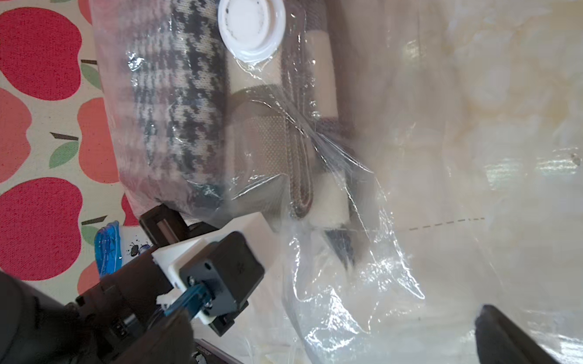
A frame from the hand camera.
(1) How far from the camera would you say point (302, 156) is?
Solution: 218mm from the camera.
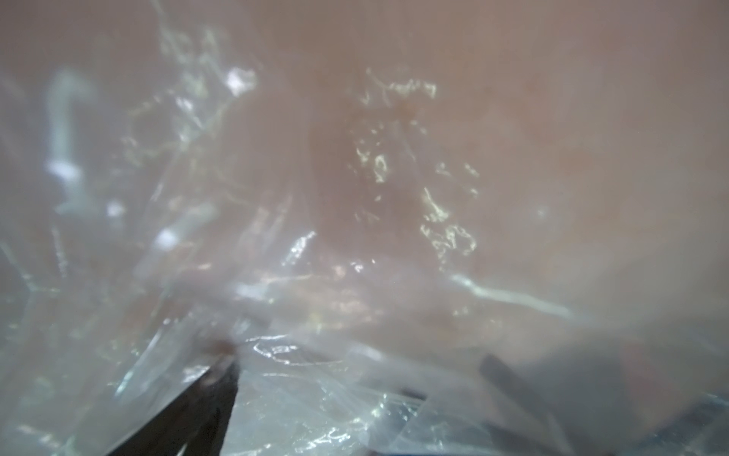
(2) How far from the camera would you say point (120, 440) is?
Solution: 103mm from the camera.
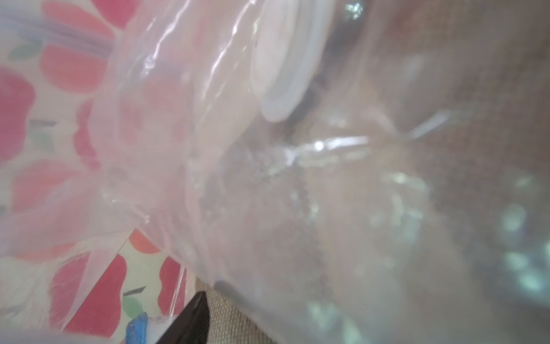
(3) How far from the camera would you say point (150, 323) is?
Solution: 408mm from the camera.
